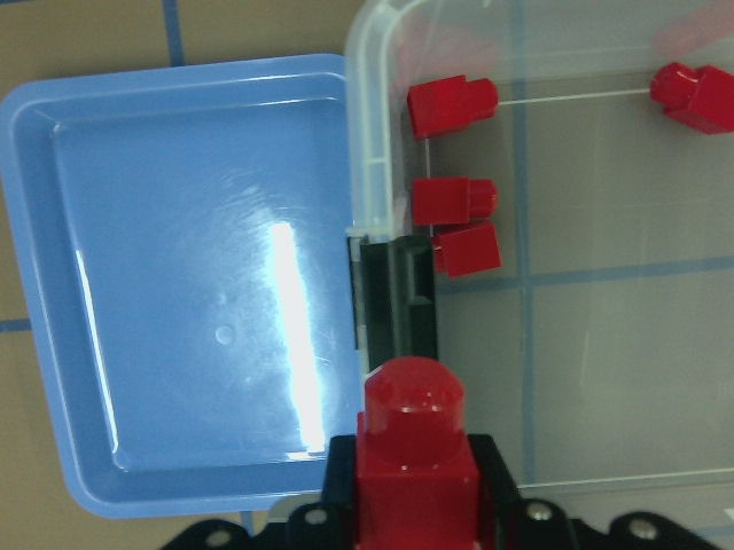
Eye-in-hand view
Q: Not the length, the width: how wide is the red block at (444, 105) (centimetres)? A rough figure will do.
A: About 3 centimetres
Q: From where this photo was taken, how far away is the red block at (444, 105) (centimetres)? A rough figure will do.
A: About 35 centimetres
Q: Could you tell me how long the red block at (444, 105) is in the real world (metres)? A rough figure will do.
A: About 0.06 metres
